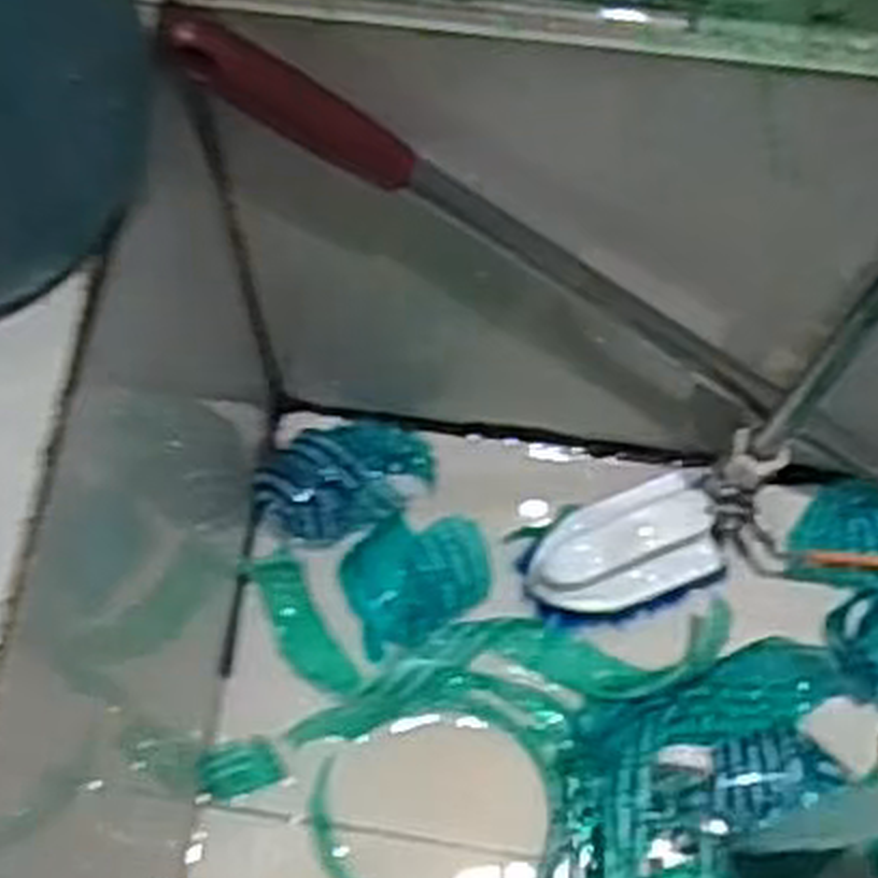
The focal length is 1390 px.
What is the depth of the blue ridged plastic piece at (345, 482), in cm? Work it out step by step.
Edge pixels: (257, 511), (428, 442)
Actual size across the view ≈ 10.0 cm
Size in the image = sqrt((428 - 257)^2 + (511 - 442)^2) = 184 px
Depth = focal length * actual size / size in the image = 1390 * 10.0 / 184 = 75.5 cm
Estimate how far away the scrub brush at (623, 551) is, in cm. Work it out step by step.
Edge pixels: (524, 588), (716, 514)
Actual size across the view ≈ 11.0 cm
Size in the image = sqrt((716 - 524)^2 + (588 - 514)^2) = 206 px
Depth = focal length * actual size / size in the image = 1390 * 11.0 / 206 = 74.2 cm
